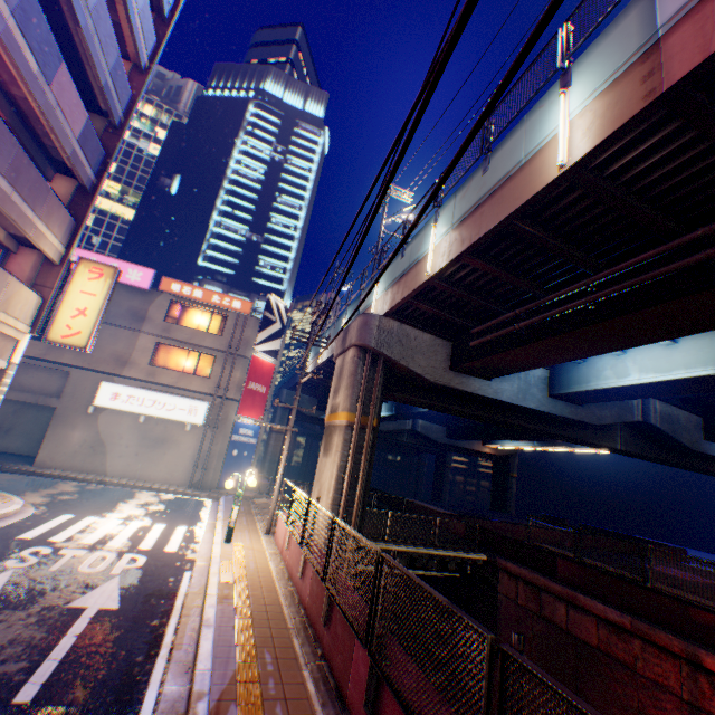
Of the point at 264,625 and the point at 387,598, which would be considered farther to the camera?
the point at 264,625

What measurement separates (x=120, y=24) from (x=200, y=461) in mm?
21443

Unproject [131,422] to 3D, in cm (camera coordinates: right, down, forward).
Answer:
(-1366, 395, 2159)

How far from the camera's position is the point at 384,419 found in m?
37.9

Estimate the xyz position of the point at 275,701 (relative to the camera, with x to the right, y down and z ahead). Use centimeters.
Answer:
(-115, 481, 500)

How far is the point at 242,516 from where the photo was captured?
16.3 m

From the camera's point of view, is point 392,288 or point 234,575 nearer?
point 234,575

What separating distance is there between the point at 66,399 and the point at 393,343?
19.6 metres

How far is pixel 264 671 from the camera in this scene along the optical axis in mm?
5590

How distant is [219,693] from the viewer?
4.96 metres

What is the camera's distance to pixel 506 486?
4650cm

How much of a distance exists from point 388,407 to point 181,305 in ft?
65.5

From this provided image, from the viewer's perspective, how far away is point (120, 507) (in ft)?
48.7

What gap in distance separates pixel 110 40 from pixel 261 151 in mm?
52767

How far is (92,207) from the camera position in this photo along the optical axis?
13.9m

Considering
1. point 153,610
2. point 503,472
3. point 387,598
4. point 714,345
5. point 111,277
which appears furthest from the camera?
point 503,472

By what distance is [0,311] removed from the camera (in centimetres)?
1075

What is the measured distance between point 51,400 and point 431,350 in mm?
21553

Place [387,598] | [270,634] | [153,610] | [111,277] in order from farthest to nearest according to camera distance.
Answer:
[111,277], [153,610], [270,634], [387,598]

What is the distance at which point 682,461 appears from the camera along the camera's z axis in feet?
69.8

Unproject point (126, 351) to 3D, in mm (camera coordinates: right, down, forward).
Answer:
(-14378, -383, 22281)

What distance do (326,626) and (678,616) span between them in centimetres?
1079
